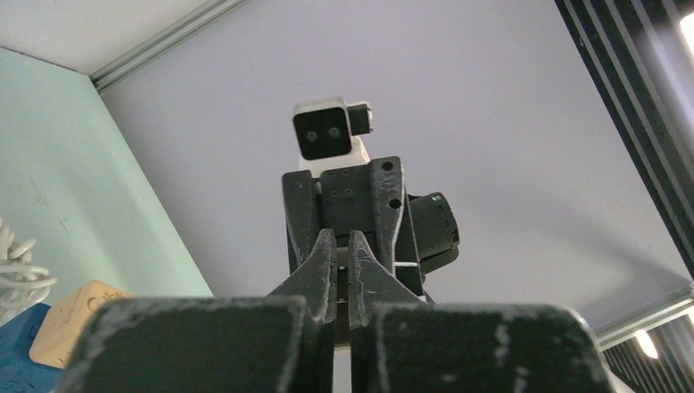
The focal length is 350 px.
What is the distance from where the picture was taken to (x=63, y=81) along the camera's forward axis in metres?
0.655

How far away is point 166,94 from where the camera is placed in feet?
2.562

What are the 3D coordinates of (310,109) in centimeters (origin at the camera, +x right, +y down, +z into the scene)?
(-2.9, -6.6, 26.3)

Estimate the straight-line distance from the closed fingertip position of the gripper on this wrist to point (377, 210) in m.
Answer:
0.078

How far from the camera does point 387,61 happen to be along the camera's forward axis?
0.749 meters

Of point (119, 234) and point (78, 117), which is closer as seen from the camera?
point (119, 234)

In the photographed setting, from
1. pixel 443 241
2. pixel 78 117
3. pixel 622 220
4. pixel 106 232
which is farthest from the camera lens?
pixel 622 220

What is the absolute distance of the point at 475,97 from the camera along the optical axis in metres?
0.743

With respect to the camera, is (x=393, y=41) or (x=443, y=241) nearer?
(x=443, y=241)

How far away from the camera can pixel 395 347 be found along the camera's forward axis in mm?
32

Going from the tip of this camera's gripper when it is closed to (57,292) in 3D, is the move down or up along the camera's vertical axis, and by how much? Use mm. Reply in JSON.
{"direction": "down", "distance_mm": 105}

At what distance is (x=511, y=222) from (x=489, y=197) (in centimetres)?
7.4

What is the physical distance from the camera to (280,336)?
3.4 cm

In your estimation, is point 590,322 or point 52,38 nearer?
point 52,38

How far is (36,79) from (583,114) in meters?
1.039

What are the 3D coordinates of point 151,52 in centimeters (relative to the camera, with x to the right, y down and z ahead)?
(-43.0, -31.4, 75.8)

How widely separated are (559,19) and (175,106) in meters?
0.842

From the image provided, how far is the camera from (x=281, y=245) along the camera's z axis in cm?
80.5

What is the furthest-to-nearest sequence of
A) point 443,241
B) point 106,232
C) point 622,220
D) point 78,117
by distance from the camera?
point 622,220 > point 78,117 > point 106,232 > point 443,241

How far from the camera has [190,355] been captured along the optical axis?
32 millimetres

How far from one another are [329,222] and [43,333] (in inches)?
11.03

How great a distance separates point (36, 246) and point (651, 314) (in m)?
1.081

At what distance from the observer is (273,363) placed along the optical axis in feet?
0.105

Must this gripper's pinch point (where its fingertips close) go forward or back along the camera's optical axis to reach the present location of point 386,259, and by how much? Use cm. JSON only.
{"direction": "forward", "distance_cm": 4.0}

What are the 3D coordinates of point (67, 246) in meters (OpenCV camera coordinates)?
(-0.400, 0.069, 0.494)

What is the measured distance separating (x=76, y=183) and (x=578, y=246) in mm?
972

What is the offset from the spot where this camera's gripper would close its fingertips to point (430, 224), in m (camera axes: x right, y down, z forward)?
(0.075, 0.007, 0.167)
